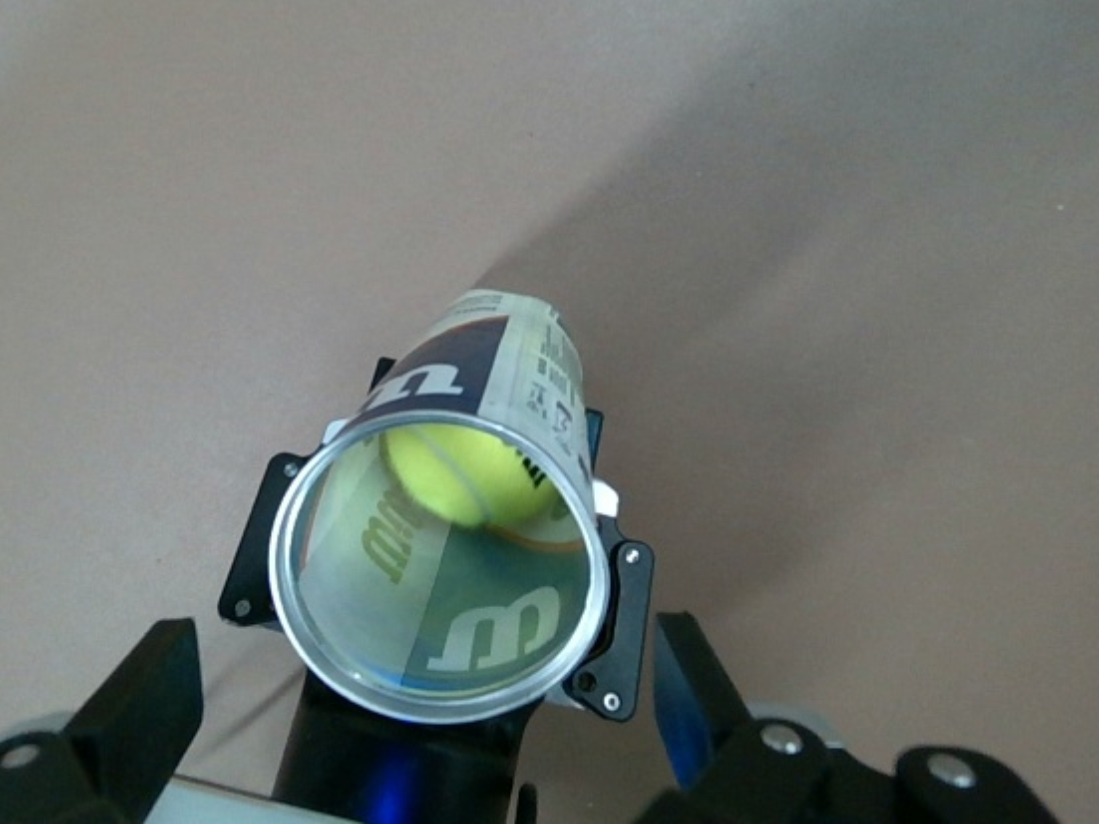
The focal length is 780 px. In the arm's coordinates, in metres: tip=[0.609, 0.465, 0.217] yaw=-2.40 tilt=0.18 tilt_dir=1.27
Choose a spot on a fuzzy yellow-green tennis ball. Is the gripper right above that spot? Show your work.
Fuzzy yellow-green tennis ball: pixel (455, 469)
Spot straight below the gripper: (478, 497)
Offset right in the image ≈ -0.007 m
Offset up in the image ≈ 0.009 m
Image right, in the arm's axes = (cos(yaw), sin(yaw)) = (cos(-2.40), sin(-2.40)) = (-0.737, -0.675)
Image up, in the arm's axes = (-sin(yaw), cos(yaw)) = (0.675, -0.737)
Move = offset right × image right + offset up × image up = -0.007 × (-0.737, -0.675) + 0.009 × (0.675, -0.737) = (0.011, -0.002) m
New position = tip + move = (0.609, 0.465) + (0.011, -0.002) = (0.620, 0.463) m
Distance to move = √(0.011² + (-0.002)²) = 0.011 m
Lined up (within 0.02 m)? 0.011 < 0.02, so yes
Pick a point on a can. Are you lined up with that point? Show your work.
Can: pixel (431, 619)
Spot straight below the gripper: (478, 497)
Offset right in the image ≈ -0.009 m
Offset up in the image ≈ -0.023 m
Image right, in the arm's axes = (cos(yaw), sin(yaw)) = (cos(-2.40), sin(-2.40)) = (-0.737, -0.675)
Image up, in the arm's axes = (-sin(yaw), cos(yaw)) = (0.675, -0.737)
Move = offset right × image right + offset up × image up = -0.009 × (-0.737, -0.675) + (-0.023) × (0.675, -0.737) = (-0.009, 0.023) m
New position = tip + move = (0.609, 0.465) + (-0.009, 0.023) = (0.600, 0.488) m
Distance to move = √((-0.009)² + 0.023²) = 0.025 m
Lined up (within 0.02 m)? 0.025 ≥ 0.02, so no
